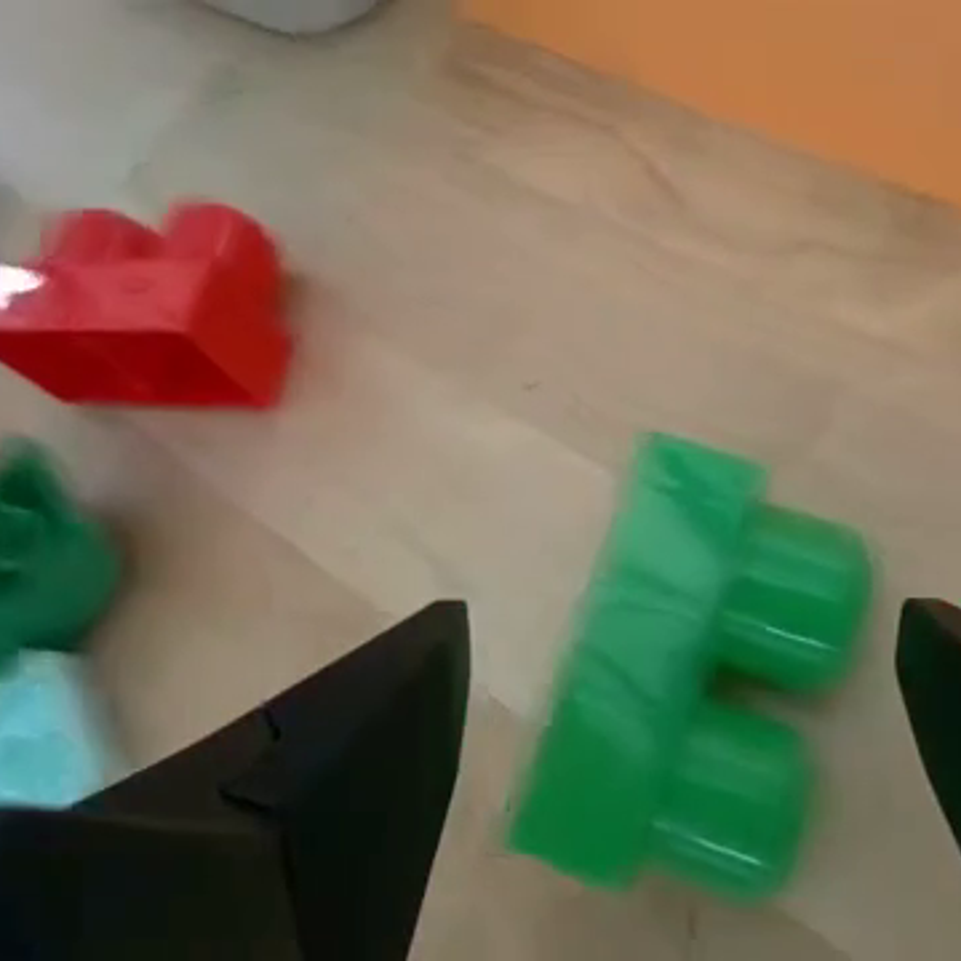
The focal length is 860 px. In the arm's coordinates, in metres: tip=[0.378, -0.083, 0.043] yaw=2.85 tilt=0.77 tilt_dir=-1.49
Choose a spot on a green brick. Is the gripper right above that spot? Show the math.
Green brick: at (692, 655)
Where the gripper would land: (708, 649)
Offset right in the image ≈ -0.002 m
Offset up in the image ≈ -0.002 m
Image right, in the arm's axes = (cos(yaw), sin(yaw)) = (cos(2.85), sin(2.85)) = (-0.958, 0.287)
Image up, in the arm's axes = (-sin(yaw), cos(yaw)) = (-0.287, -0.958)
Move = offset right × image right + offset up × image up = -0.002 × (-0.958, 0.287) + (-0.002) × (-0.287, -0.958) = (0.002, 0.001) m
Target = tip + move = (0.378, -0.083) + (0.002, 0.001) = (0.380, -0.082) m
Distance to move = √(0.002² + 0.001²) = 0.002 m
Lined up (within 0.02 m)? 0.002 < 0.02, so yes
